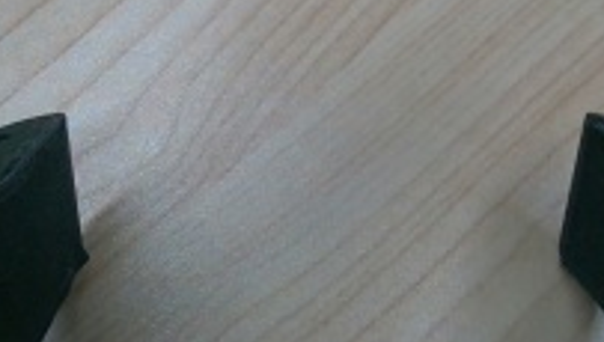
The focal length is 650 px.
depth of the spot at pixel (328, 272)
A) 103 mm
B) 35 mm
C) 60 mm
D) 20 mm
A
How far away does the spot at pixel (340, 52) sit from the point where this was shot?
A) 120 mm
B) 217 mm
A
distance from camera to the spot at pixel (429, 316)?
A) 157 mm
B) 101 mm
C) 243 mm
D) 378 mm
B
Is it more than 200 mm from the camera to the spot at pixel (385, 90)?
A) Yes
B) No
B
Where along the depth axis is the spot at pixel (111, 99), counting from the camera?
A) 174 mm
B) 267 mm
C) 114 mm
C
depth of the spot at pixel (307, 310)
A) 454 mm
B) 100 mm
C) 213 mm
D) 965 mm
B
